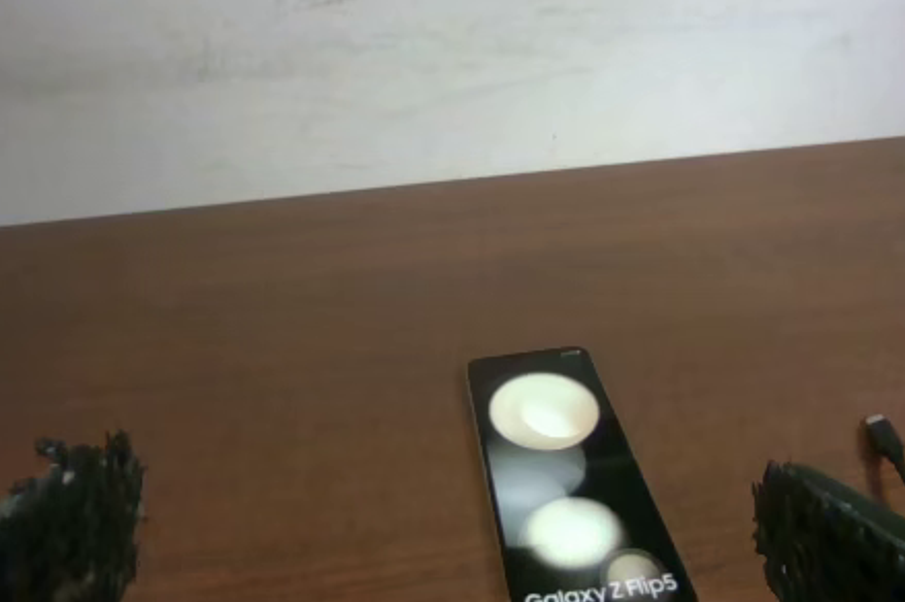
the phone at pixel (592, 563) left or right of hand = right
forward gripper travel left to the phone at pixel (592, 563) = 12 cm
